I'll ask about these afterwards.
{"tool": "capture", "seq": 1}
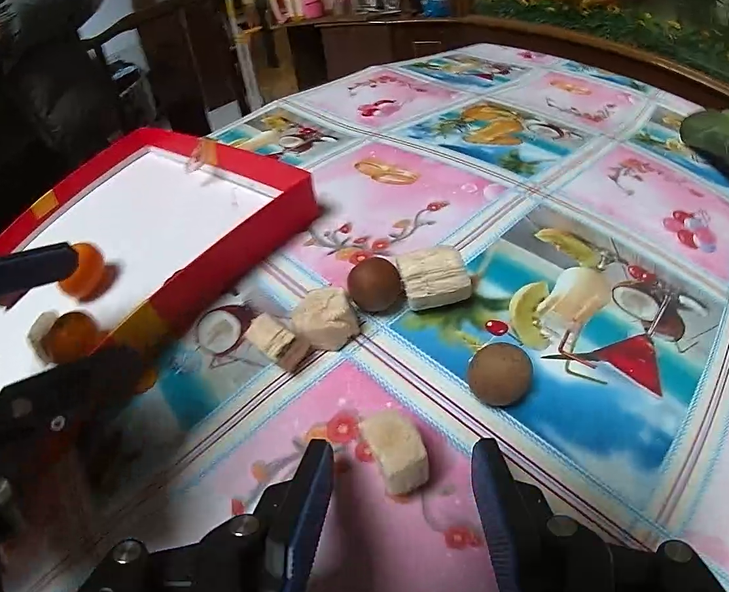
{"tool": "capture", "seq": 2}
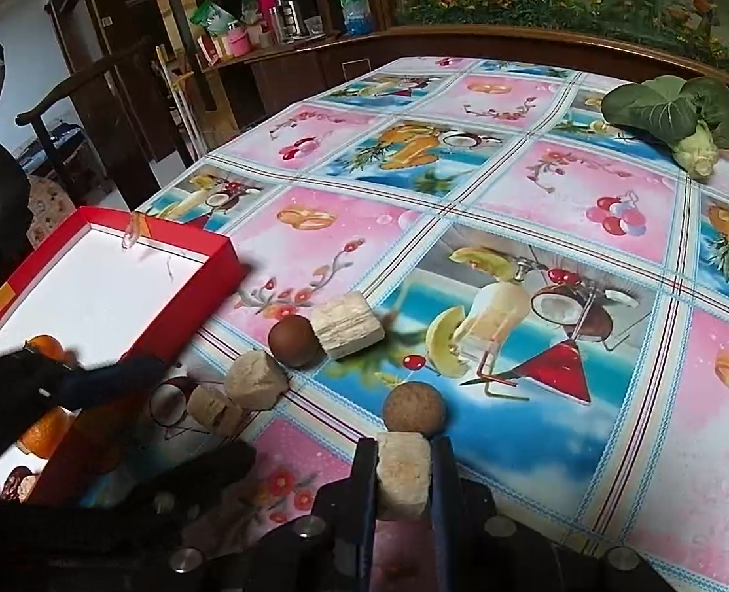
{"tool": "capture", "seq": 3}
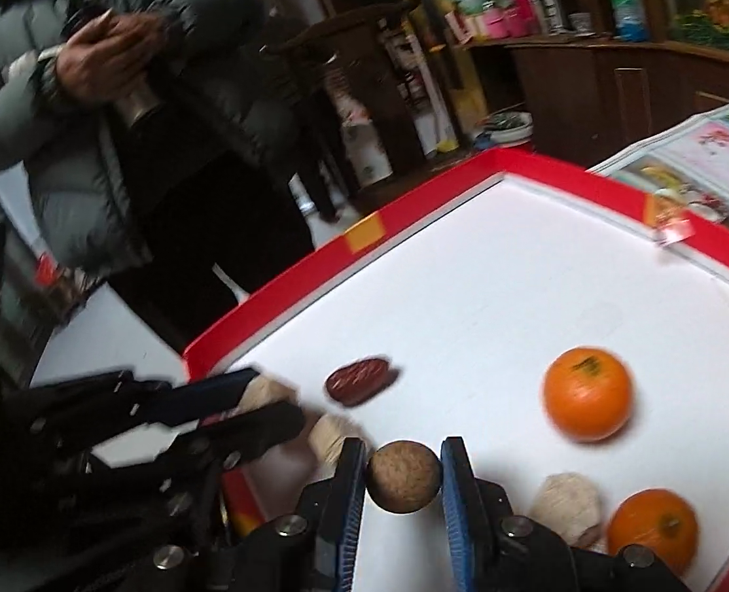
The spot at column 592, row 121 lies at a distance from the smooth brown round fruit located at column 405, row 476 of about 151.8 cm.
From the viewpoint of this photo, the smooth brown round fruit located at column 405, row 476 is 10.5 cm away.
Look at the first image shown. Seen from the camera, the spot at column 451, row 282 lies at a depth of 15.7 cm.
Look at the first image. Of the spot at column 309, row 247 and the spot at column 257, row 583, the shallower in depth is the spot at column 257, row 583.
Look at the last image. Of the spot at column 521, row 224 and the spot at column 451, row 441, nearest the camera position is the spot at column 451, row 441.
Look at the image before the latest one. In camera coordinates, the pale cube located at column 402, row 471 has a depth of 9.9 cm.
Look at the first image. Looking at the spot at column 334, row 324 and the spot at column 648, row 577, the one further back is the spot at column 334, row 324.
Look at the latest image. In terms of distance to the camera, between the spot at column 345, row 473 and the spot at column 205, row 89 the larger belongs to the spot at column 205, row 89.
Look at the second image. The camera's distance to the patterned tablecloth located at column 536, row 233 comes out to 21.4 cm.
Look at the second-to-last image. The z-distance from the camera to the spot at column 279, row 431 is 15.9 cm.
